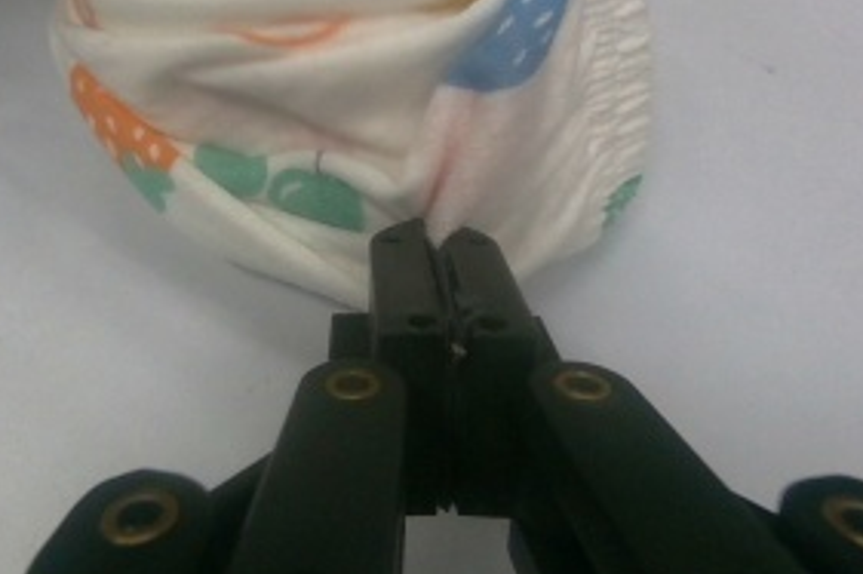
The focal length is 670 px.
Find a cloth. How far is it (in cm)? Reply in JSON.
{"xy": [354, 56], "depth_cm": 7.9}
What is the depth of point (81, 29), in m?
0.087
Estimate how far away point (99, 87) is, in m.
0.090
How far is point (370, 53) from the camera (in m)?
0.078
